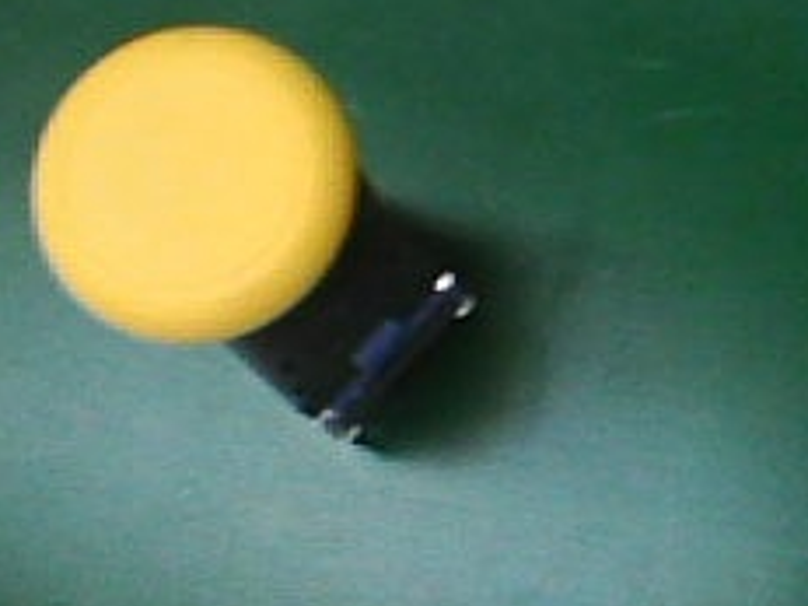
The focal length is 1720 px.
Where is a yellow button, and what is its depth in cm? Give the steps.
Pixel: (197, 152)
Opposite edges: (33, 185), (355, 185)
Size in pixels = 355 - 33 = 322 px
Real size ≈ 3.5 cm
Depth = focal length × real size / size in pixels = 1720 × 3.5 / 322 = 18.7 cm
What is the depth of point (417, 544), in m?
0.259
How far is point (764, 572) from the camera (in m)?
0.252
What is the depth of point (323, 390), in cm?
23.0
